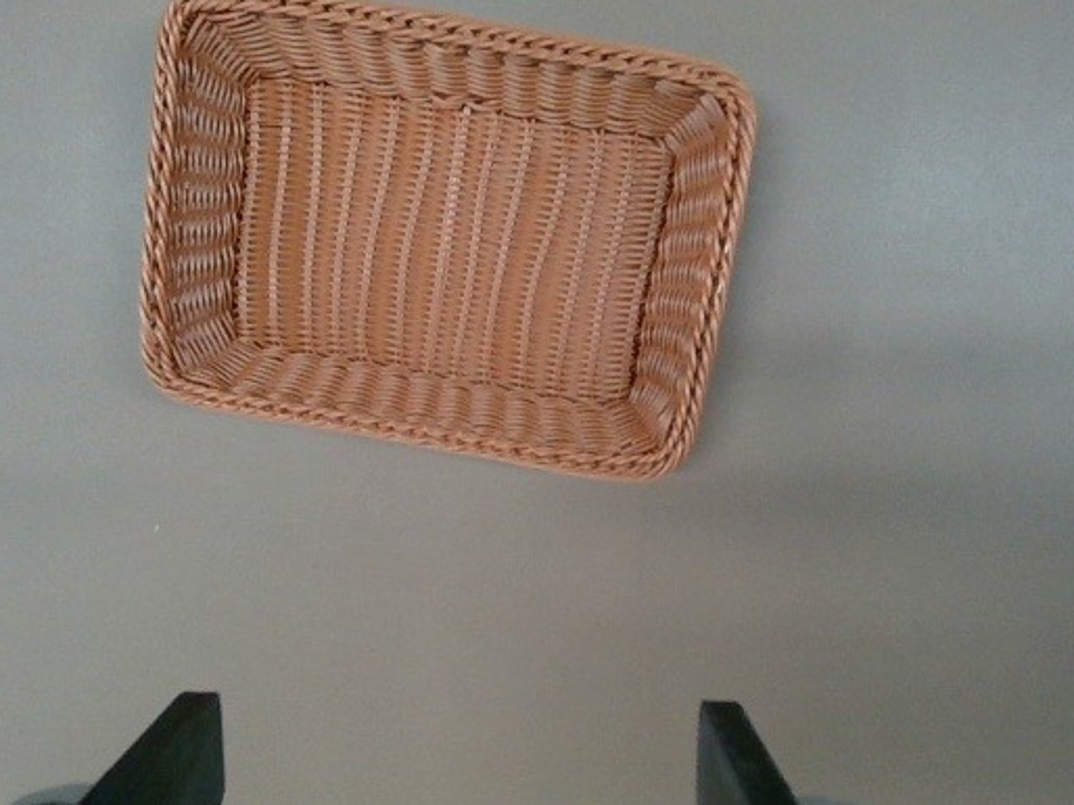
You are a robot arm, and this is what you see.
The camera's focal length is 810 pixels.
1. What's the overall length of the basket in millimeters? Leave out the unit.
341
